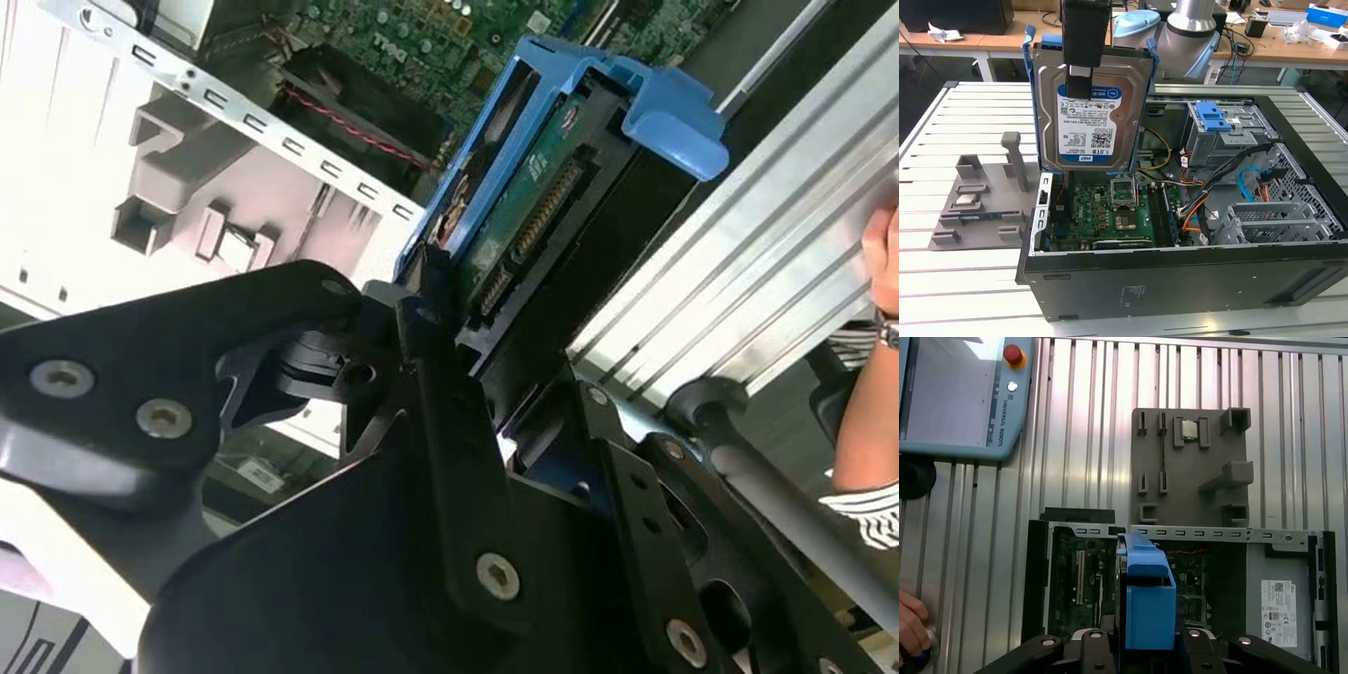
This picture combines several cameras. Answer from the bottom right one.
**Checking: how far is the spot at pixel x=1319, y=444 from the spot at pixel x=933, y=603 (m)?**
0.751 m.

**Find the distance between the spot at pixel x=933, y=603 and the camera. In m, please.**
0.468 m.

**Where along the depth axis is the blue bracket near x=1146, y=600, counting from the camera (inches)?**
4.5 in.

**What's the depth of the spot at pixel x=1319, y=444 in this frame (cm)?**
52.1 cm.

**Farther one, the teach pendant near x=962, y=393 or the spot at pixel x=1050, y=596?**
The teach pendant near x=962, y=393.

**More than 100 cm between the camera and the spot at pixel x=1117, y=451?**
Nope.

